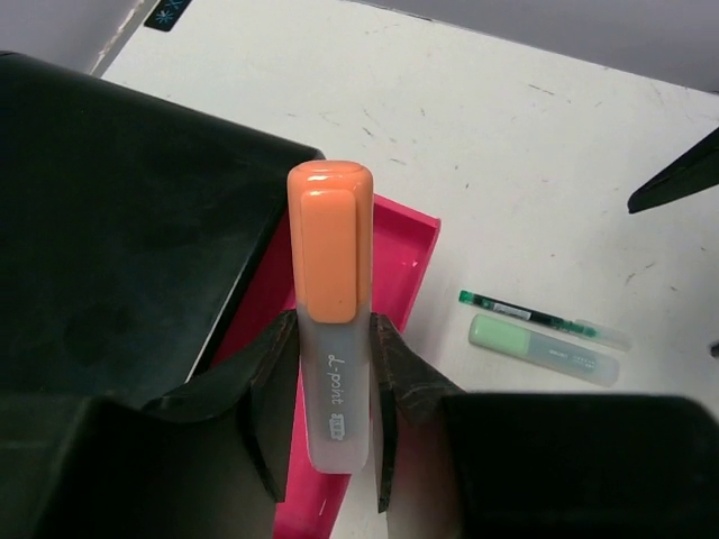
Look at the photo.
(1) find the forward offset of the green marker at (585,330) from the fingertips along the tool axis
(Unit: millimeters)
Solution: 111 mm
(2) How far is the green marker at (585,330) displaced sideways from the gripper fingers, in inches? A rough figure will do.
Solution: Right: 8 in
